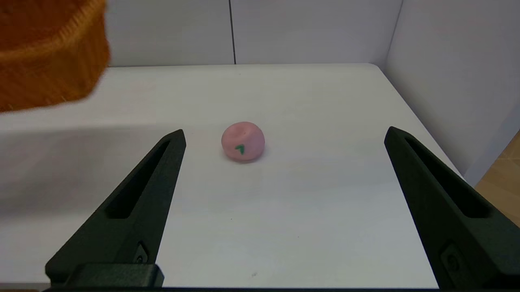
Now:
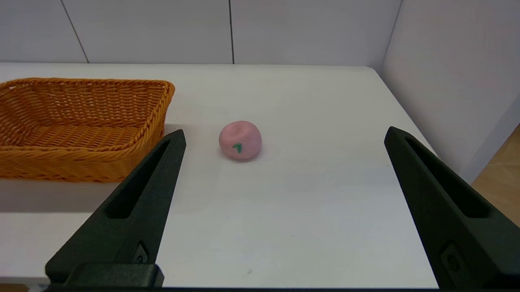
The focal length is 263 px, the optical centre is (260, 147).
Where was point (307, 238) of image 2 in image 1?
[312, 239]
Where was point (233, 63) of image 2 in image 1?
[235, 63]
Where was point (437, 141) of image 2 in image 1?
[443, 138]
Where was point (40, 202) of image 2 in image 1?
[43, 206]
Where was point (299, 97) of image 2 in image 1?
[301, 96]
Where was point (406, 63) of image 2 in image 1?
[410, 59]
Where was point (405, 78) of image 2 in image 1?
[409, 75]
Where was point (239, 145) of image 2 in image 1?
[241, 146]
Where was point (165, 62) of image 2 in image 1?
[167, 64]
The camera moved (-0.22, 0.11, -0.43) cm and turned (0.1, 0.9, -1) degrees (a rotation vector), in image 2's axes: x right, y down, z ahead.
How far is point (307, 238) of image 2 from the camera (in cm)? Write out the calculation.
Same point in image 1: (312, 239)
Lens distortion: small
Corrected for the turn = (312, 239) rotated by (-0.1, -0.9, 1) degrees = (306, 240)
Disparity in y = 240 - 238 = 2 px, too small to triangulate
Depth by eye: about 27.3 cm
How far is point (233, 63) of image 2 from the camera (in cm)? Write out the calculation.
Same point in image 1: (235, 63)
Lens distortion: small
Corrected for the turn = (235, 63) rotated by (-0.1, -0.9, 1) degrees = (232, 63)
Disparity in x = 232 - 233 = -1 px, too small to triangulate
Depth by eye: about 65.8 cm
